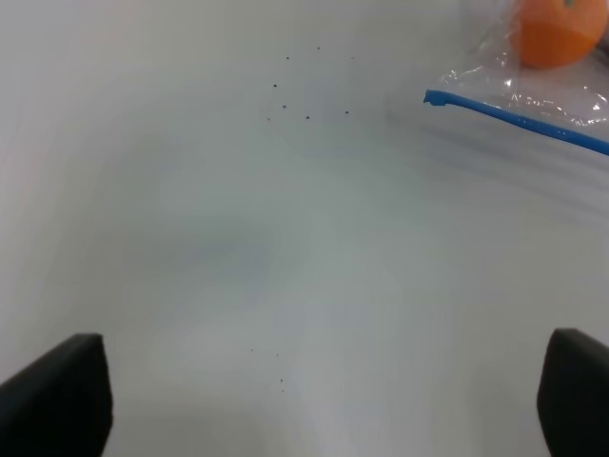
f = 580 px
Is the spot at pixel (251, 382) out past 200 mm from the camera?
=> yes
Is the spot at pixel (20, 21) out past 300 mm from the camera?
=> yes
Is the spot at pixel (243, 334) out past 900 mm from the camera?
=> no
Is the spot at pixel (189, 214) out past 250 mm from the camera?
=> yes
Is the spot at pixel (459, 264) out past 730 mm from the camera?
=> no
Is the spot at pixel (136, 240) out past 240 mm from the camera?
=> yes
